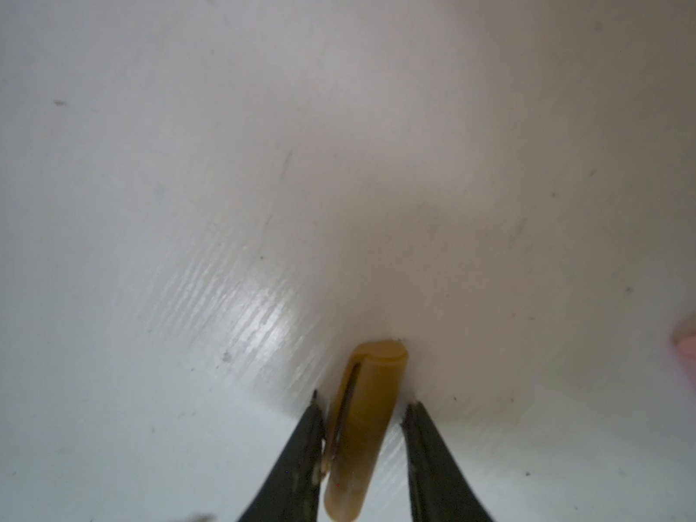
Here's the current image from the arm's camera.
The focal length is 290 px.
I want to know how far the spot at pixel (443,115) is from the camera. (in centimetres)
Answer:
approx. 7.2 cm
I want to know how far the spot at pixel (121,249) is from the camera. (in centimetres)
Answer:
approx. 8.4 cm
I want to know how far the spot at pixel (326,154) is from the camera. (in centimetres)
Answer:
approx. 7.5 cm
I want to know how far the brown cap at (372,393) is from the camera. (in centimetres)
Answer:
approx. 8.4 cm
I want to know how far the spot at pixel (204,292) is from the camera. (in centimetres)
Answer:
approx. 8.7 cm
